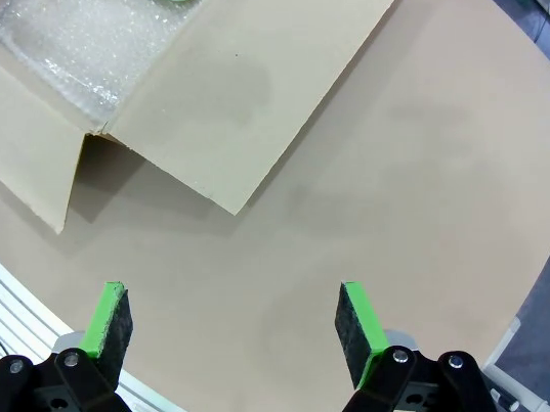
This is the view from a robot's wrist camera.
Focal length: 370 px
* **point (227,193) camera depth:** 11.7 inches.
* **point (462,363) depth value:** 3.5 inches.
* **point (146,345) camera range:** 13.6 inches.
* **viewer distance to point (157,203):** 13.3 inches.
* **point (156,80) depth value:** 9.5 inches.
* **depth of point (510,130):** 14.4 inches.
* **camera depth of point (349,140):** 13.7 inches.
